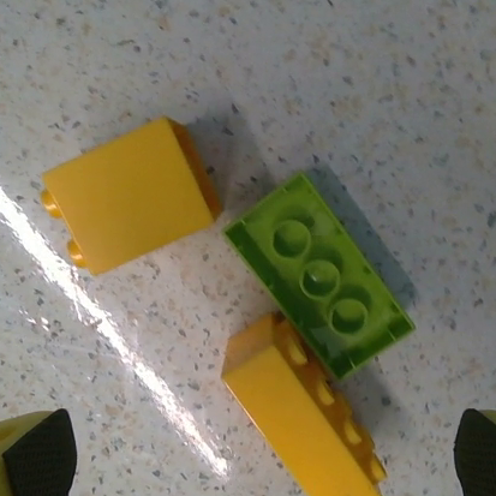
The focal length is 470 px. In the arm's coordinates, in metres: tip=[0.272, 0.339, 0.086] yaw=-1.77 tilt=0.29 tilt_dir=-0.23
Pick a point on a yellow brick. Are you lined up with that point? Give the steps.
Yellow brick: at (278, 383)
Going straight down, the gripper lands at: (262, 354)
Offset right in the image ≈ 0.004 m
Offset up in the image ≈ -0.008 m
Image right, in the arm's axes = (cos(yaw), sin(yaw)) = (cos(-1.77), sin(-1.77)) = (-0.198, -0.980)
Image up, in the arm's axes = (-sin(yaw), cos(yaw)) = (0.980, -0.198)
Move = offset right × image right + offset up × image up = 0.004 × (-0.198, -0.980) + (-0.008) × (0.980, -0.198) = (-0.009, -0.002) m
Goal = tip + move = (0.272, 0.339) + (-0.009, -0.002) = (0.263, 0.337) m
Length of the move = √((-0.009)² + (-0.002)²) = 0.009 m
Lined up (within 0.02 m)? 0.009 < 0.02, so yes
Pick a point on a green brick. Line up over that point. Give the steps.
Green brick: at (292, 239)
Going straight down, the gripper lands at: (262, 354)
Offset right in the image ≈ 0.010 m
Offset up in the image ≈ 0.031 m
Image right, in the arm's axes = (cos(yaw), sin(yaw)) = (cos(-1.77), sin(-1.77)) = (-0.198, -0.980)
Image up, in the arm's axes = (-sin(yaw), cos(yaw)) = (0.980, -0.198)
Move = offset right × image right + offset up × image up = 0.010 × (-0.198, -0.980) + 0.031 × (0.980, -0.198) = (0.028, -0.016) m
Goal = tip + move = (0.272, 0.339) + (0.028, -0.016) = (0.300, 0.323) m
Length of the move = √(0.028² + (-0.016)²) = 0.032 m
Lined up before the move (within 0.02 m)? 0.032 ≥ 0.02, so no
